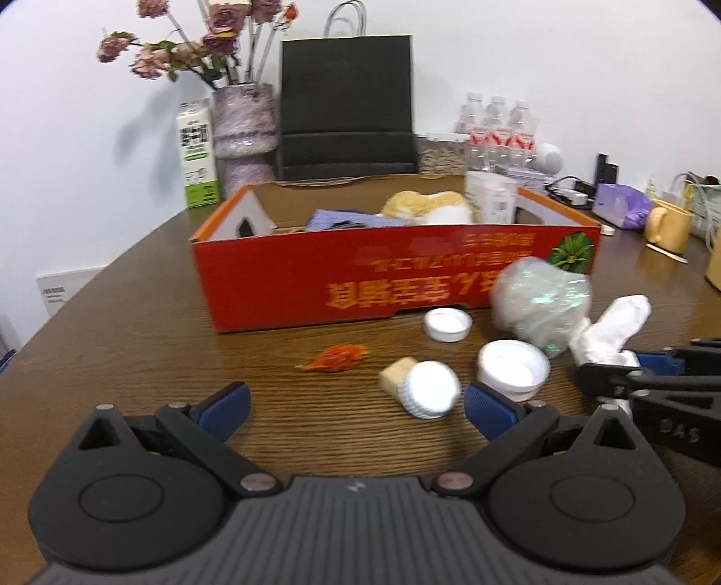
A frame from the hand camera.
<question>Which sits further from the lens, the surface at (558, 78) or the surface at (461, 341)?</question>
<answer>That would be the surface at (558, 78).</answer>
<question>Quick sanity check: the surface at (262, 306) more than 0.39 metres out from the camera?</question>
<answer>No</answer>
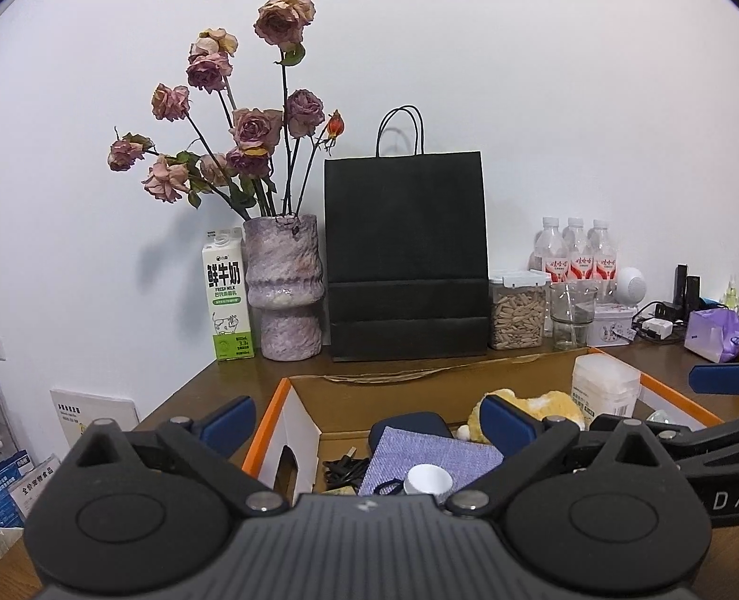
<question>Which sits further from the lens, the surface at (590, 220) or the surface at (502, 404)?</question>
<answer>That would be the surface at (590, 220).</answer>
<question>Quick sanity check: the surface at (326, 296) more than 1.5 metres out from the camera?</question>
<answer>No</answer>
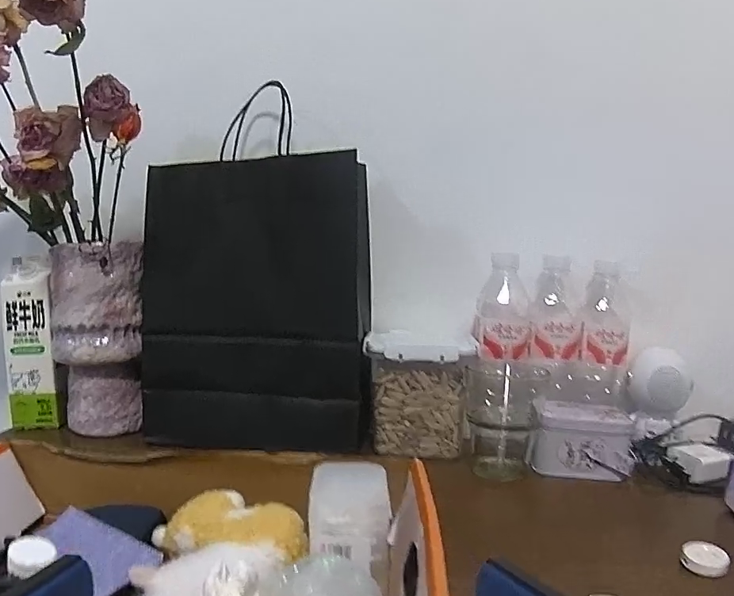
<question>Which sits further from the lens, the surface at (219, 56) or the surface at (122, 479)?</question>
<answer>That would be the surface at (219, 56).</answer>
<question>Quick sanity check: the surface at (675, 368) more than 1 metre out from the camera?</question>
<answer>No</answer>
